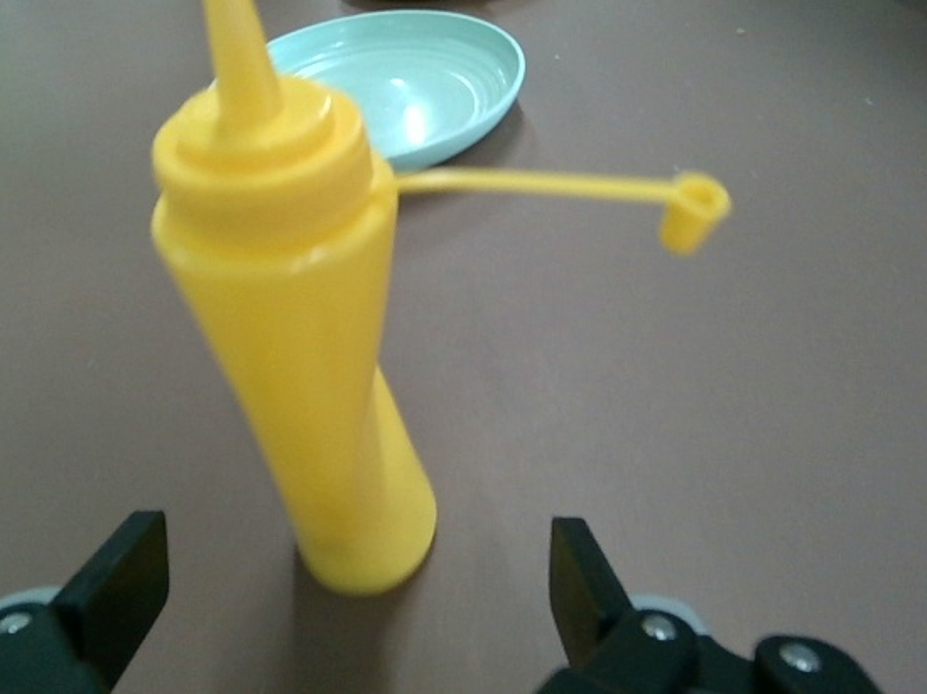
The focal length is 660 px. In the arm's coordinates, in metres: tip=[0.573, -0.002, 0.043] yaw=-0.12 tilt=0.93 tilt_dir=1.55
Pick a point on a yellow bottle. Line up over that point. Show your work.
Yellow bottle: pixel (274, 220)
Spot straight below the gripper: (364, 529)
Error right in the picture ≈ 0.002 m
Error up in the picture ≈ 0.004 m
Picture right, in the arm's axes = (cos(yaw), sin(yaw)) = (cos(-0.12), sin(-0.12)) = (0.993, -0.120)
Picture up, in the arm's axes = (-sin(yaw), cos(yaw)) = (0.120, 0.993)
Move = error right × picture right + error up × picture up = 0.002 × (0.993, -0.120) + 0.004 × (0.120, 0.993) = (0.002, 0.004) m
New position = tip + move = (0.573, -0.002) + (0.002, 0.004) = (0.575, 0.002) m
Distance to move = √(0.002² + 0.004²) = 0.004 m
Already lined up (within 0.02 m)? 0.004 < 0.02, so yes
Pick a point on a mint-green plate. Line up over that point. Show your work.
Mint-green plate: pixel (431, 76)
Spot straight below the gripper: (364, 529)
Error right in the picture ≈ 0.025 m
Error up in the picture ≈ 0.328 m
Picture right, in the arm's axes = (cos(yaw), sin(yaw)) = (cos(-0.12), sin(-0.12)) = (0.993, -0.120)
Picture up, in the arm's axes = (-sin(yaw), cos(yaw)) = (0.120, 0.993)
Move = error right × picture right + error up × picture up = 0.025 × (0.993, -0.120) + 0.328 × (0.120, 0.993) = (0.064, 0.323) m
New position = tip + move = (0.573, -0.002) + (0.064, 0.323) = (0.637, 0.321) m
Distance to move = √(0.064² + 0.323²) = 0.329 m
Already lined up (within 0.02 m)? 0.329 ≥ 0.02, so no
